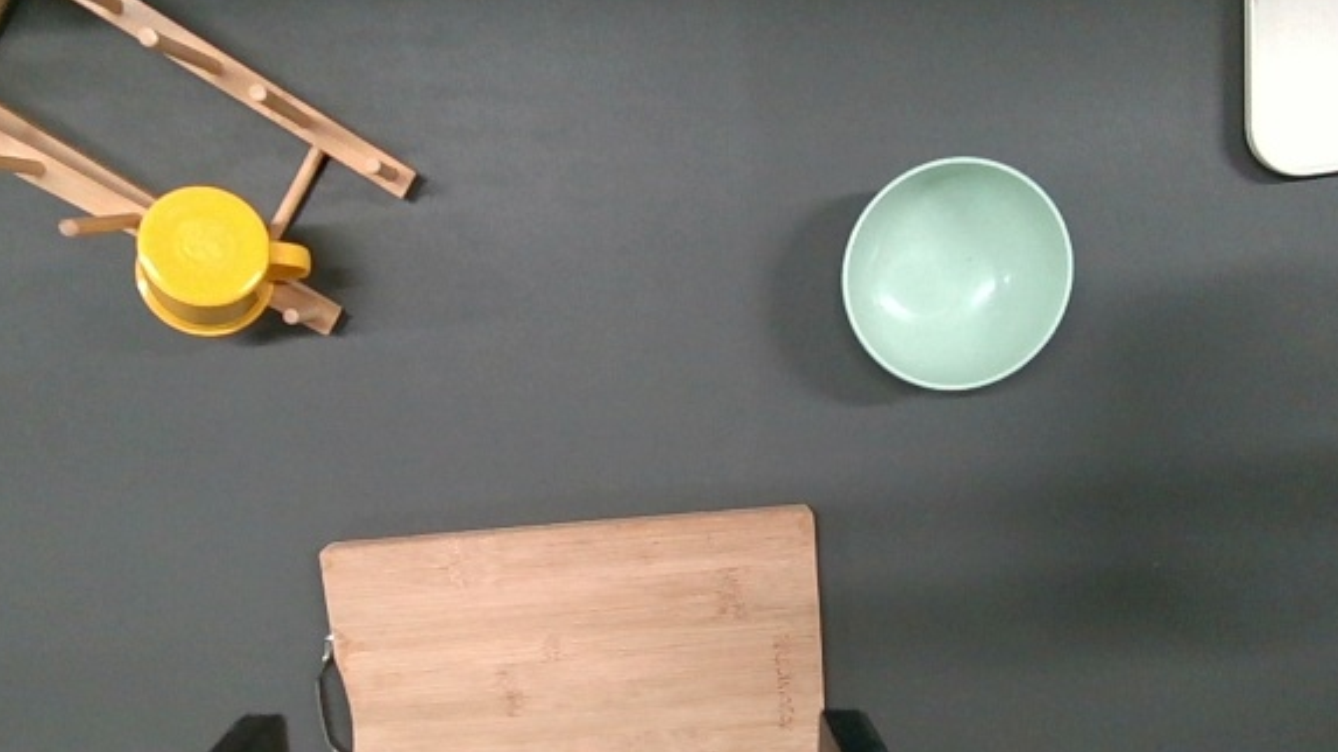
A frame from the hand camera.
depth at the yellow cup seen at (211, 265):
487 mm
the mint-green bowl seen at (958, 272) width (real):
136 mm
